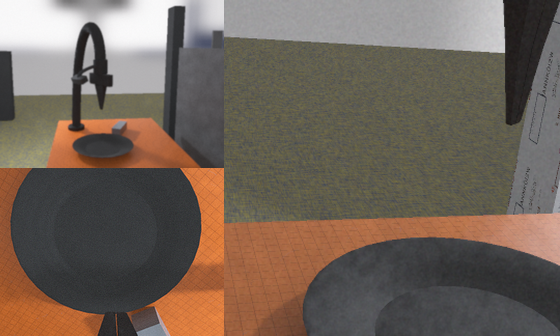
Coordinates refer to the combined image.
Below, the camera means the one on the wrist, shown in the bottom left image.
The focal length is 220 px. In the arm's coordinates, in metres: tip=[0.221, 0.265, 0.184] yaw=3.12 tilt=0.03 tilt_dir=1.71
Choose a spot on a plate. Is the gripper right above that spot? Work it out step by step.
Plate: pixel (105, 224)
Spot straight below the gripper: (110, 233)
Offset right in the picture ≈ -0.007 m
Offset up in the picture ≈ 0.013 m
Picture right, in the arm's axes = (cos(yaw), sin(yaw)) = (cos(3.12), sin(3.12)) = (-1.000, 0.022)
Picture up, in the arm's axes = (-sin(yaw), cos(yaw)) = (-0.022, -1.000)
Move = offset right × picture right + offset up × picture up = -0.007 × (-1.000, 0.022) + 0.013 × (-0.022, -1.000) = (0.007, -0.013) m
New position = tip + move = (0.221, 0.265) + (0.007, -0.013) = (0.228, 0.252) m
Distance to move = √(0.007² + (-0.013)²) = 0.015 m
Lined up (within 0.02 m)? 0.015 < 0.02, so yes
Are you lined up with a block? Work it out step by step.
Block: pixel (153, 331)
Spot straight below the gripper: (110, 233)
Offset right in the picture ≈ 0.072 m
Offset up in the picture ≈ -0.153 m
Picture right, in the arm's axes = (cos(yaw), sin(yaw)) = (cos(3.12), sin(3.12)) = (-1.000, 0.022)
Picture up, in the arm's axes = (-sin(yaw), cos(yaw)) = (-0.022, -1.000)
Move = offset right × picture right + offset up × picture up = 0.072 × (-1.000, 0.022) + (-0.153) × (-0.022, -1.000) = (-0.069, 0.155) m
New position = tip + move = (0.221, 0.265) + (-0.069, 0.155) = (0.152, 0.420) m
Distance to move = √((-0.069)² + 0.155²) = 0.170 m
Lined up (within 0.02 m)? 0.170 ≥ 0.02, so no
